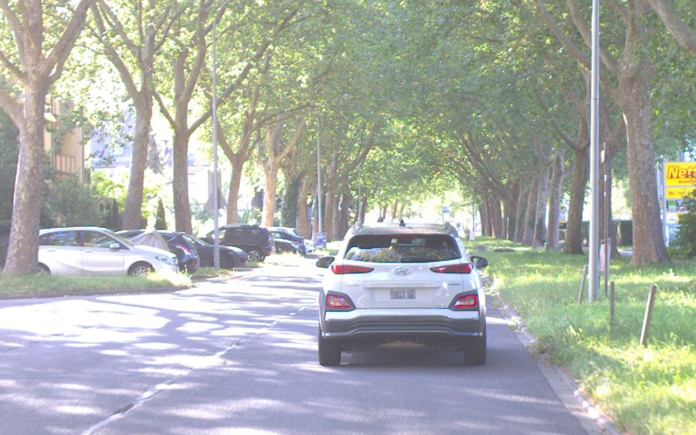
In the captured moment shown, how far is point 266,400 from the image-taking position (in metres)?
15.6

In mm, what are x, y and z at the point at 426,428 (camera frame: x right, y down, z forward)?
(579, 1544, 13483)

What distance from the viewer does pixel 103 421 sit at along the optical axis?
1408 centimetres

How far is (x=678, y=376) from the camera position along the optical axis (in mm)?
15354

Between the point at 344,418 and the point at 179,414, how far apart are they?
1399 mm

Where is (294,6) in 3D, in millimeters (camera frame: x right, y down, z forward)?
(-2079, -8097, 71253)

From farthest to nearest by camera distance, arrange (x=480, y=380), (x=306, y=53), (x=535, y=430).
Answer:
1. (x=306, y=53)
2. (x=480, y=380)
3. (x=535, y=430)

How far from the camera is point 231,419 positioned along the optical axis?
556 inches

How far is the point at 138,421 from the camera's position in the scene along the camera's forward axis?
1414 centimetres

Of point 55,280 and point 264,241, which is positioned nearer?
point 55,280

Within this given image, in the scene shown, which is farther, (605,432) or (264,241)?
(264,241)

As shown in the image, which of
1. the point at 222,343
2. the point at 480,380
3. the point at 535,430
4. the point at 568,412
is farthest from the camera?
the point at 222,343

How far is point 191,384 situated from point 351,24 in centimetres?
5641

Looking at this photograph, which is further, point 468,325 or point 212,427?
point 468,325

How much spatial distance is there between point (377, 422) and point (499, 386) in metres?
3.19

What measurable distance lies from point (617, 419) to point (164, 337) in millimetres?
11558

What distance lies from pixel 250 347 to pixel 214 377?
4.49 meters

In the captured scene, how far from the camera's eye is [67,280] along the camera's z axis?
41161 millimetres

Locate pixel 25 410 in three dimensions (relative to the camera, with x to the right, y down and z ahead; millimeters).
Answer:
(-2617, 1559, 14948)

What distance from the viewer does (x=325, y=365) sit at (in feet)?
64.4

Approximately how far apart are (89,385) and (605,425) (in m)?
5.47

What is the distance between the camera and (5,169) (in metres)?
54.8

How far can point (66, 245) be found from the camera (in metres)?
48.0
